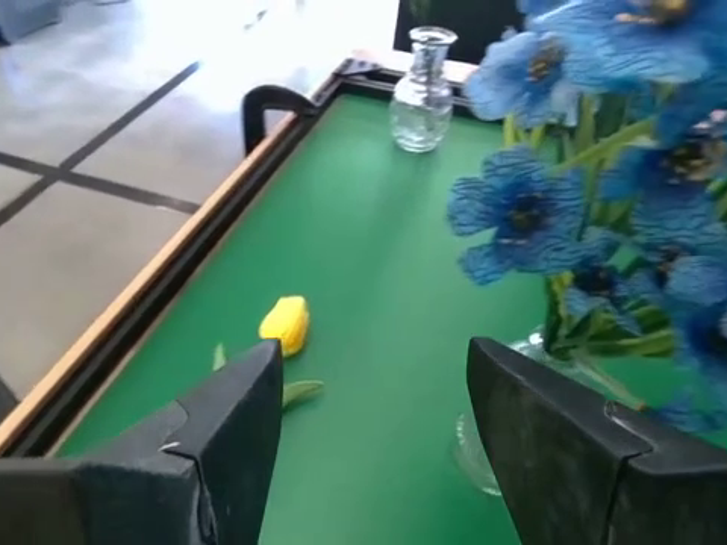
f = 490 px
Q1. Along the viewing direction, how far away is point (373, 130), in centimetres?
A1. Depth: 66.5 centimetres.

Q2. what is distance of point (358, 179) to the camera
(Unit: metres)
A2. Somewhere near 0.582 metres.

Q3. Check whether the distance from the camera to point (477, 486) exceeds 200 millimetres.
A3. Yes

